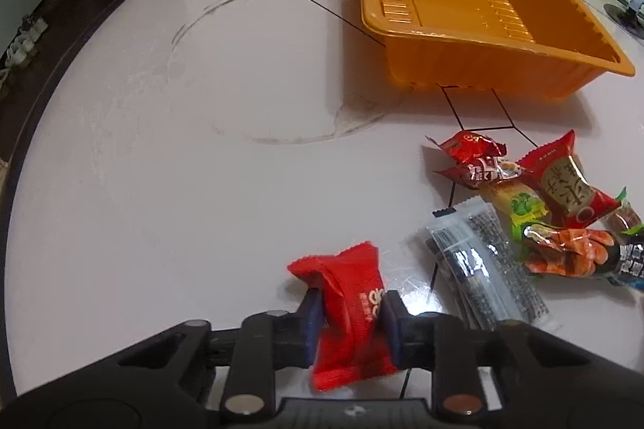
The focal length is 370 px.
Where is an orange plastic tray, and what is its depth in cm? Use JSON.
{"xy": [479, 56], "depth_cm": 22.9}
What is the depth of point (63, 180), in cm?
20.5
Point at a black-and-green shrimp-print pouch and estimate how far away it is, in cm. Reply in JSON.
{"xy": [599, 253], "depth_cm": 17.3}
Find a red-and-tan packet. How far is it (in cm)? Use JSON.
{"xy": [569, 189], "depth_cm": 19.4}
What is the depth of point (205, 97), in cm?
24.8
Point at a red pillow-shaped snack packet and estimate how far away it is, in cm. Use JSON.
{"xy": [351, 316], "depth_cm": 14.5}
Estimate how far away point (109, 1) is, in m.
1.591
